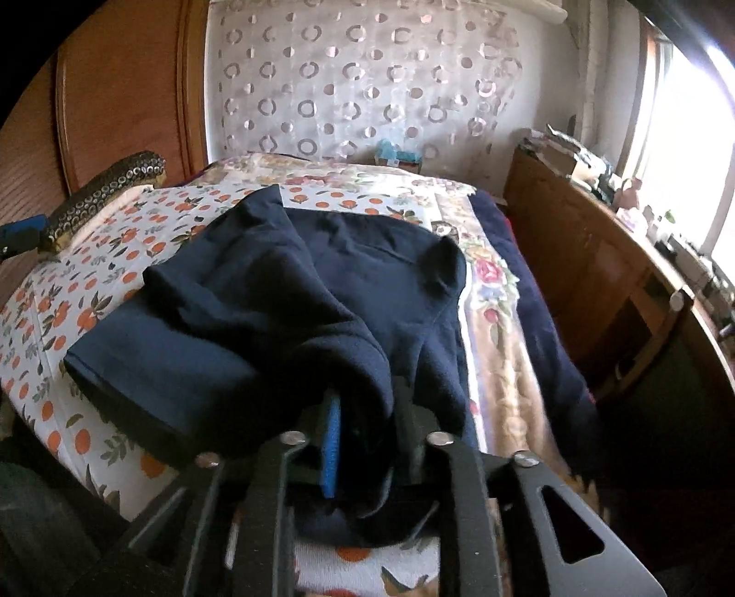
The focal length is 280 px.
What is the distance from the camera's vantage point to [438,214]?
1038 millimetres

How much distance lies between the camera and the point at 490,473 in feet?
0.218

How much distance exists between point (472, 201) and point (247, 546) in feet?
4.561

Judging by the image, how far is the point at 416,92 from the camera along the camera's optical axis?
1454mm

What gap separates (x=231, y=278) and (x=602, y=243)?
137.5 centimetres

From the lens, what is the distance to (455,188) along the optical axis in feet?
4.168

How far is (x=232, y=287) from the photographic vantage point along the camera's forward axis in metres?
0.205

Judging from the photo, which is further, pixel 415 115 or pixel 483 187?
pixel 483 187

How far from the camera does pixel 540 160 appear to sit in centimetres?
134.6

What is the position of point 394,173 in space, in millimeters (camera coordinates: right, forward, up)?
(138, 1300, 697)

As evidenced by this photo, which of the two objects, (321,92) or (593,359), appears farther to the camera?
(321,92)

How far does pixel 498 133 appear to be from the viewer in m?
1.564

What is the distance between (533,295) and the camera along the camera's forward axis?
2.343ft

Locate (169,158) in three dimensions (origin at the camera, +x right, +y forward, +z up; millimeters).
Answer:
(-864, 901, 686)

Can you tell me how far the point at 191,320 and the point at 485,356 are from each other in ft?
1.735

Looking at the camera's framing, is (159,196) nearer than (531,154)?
Yes

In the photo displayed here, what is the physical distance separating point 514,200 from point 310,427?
2.077 meters

